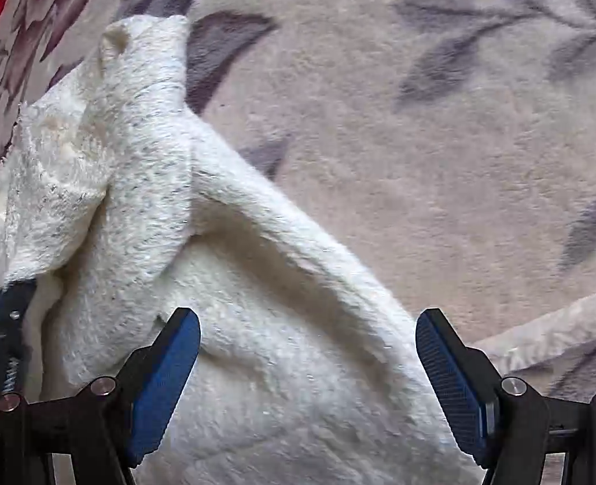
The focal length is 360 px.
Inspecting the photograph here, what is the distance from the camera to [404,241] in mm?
164

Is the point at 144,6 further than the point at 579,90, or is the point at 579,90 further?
the point at 144,6

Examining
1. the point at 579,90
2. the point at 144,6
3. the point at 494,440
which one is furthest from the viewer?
the point at 144,6

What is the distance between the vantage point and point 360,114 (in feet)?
0.571

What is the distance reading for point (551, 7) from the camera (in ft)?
0.407

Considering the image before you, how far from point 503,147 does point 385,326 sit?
100 millimetres

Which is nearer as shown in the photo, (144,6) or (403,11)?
(403,11)

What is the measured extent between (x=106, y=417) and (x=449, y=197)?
15.8 cm

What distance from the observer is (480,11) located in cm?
14.2

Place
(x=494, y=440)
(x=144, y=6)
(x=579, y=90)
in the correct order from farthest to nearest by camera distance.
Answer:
1. (x=144, y=6)
2. (x=579, y=90)
3. (x=494, y=440)

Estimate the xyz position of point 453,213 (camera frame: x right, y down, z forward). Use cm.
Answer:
(7.2, -1.3, 15.5)

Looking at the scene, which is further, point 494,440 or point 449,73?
point 449,73

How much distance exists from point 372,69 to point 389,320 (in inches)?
4.99

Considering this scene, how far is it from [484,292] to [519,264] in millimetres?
21

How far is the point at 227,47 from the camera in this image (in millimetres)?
206

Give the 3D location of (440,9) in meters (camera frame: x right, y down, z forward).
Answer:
(0.076, -0.125, 0.152)

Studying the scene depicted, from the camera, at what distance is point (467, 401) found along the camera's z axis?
0.073 m

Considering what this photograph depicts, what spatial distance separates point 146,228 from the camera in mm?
151

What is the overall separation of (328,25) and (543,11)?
0.125 meters

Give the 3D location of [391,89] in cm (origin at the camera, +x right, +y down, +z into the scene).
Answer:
(4.8, -7.8, 16.6)

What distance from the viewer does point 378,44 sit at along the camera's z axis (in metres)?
0.167

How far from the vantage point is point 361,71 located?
0.172 m

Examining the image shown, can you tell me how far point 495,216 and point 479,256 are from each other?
0.065 ft
